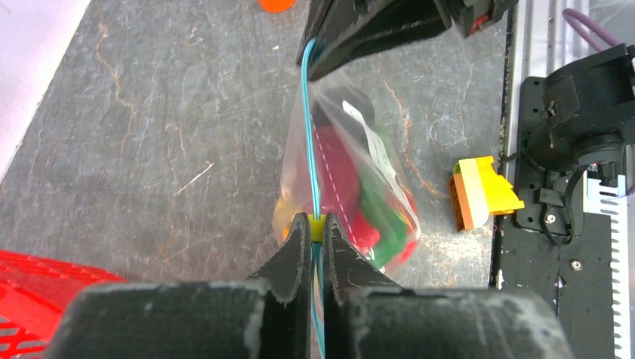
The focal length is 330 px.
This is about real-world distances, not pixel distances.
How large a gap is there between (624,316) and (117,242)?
0.602 m

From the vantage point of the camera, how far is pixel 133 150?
1.585 ft

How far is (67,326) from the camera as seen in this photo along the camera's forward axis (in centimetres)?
3.2

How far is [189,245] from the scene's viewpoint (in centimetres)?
42.6

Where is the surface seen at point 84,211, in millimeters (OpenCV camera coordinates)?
(-331, 46, 465)

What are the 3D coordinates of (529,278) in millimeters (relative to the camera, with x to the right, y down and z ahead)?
(235, 110, 354)

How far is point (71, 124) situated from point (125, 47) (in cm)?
15.2

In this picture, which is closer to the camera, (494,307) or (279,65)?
(494,307)

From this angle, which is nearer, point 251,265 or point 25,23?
point 251,265

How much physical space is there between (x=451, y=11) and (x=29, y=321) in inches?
10.45

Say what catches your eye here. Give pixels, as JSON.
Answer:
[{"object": "teal zipper", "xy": [309, 126]}]

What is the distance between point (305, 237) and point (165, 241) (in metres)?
0.382

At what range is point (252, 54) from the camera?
19.74 inches

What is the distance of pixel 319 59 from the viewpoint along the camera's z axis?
0.543 feet

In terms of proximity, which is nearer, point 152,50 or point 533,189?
point 533,189

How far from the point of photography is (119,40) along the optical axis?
553mm

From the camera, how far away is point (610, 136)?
26.5 cm

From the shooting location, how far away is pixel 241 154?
1.487 ft
